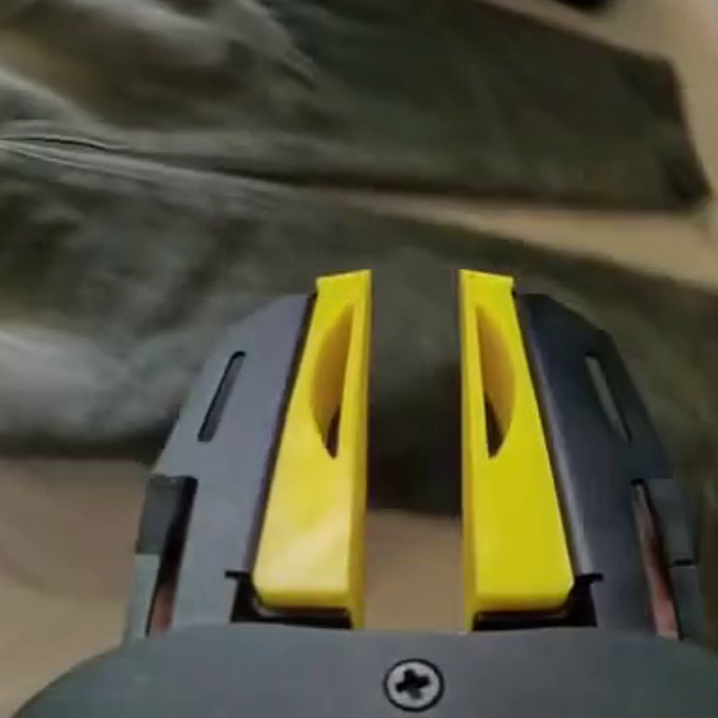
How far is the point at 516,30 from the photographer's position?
326mm

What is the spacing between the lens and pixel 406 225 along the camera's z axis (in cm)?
28.4

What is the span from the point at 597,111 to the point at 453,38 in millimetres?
118

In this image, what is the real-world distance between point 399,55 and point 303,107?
0.079 meters

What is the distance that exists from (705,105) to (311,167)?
35.1 cm

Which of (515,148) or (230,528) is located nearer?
(230,528)

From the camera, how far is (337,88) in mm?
300

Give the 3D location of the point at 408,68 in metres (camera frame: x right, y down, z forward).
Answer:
(0.030, -0.189, 0.307)

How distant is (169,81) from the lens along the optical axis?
28.5 cm

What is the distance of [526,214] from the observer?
0.306 meters

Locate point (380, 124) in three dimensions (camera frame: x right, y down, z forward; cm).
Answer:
(1.2, -14.3, 29.8)

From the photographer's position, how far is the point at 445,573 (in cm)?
24.9

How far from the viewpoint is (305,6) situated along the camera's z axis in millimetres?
308

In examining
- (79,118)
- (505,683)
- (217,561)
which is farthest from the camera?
(79,118)

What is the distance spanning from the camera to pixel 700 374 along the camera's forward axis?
293mm

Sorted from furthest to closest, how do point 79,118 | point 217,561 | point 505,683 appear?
1. point 79,118
2. point 217,561
3. point 505,683

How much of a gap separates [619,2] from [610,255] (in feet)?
0.902

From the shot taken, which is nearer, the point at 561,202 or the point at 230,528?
the point at 230,528

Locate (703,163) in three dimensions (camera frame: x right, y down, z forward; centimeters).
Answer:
(27.2, -14.8, 33.6)

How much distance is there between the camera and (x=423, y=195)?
0.986 ft

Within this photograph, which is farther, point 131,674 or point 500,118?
point 500,118

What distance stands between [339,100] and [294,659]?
312mm

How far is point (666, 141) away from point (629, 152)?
4.5 centimetres
